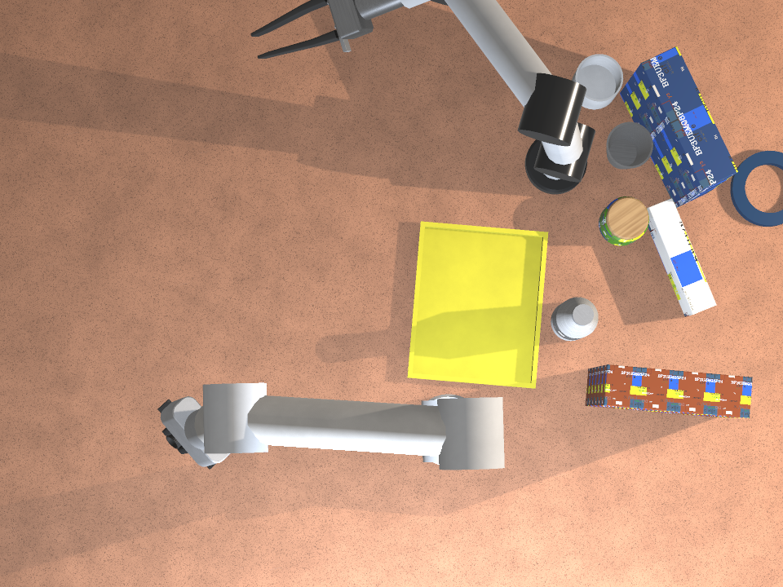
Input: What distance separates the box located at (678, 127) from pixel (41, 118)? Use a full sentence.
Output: The distance of the box located at (678, 127) from pixel (41, 118) is about 98 cm.
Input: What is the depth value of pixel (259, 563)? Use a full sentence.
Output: Pixel (259, 563) sits 334 cm from the camera.
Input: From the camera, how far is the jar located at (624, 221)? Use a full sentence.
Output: The depth of the jar located at (624, 221) is 325 cm.
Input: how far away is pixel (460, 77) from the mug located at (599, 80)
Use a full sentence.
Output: The Euclidean distance from the mug located at (599, 80) to pixel (460, 77) measures 21 cm.
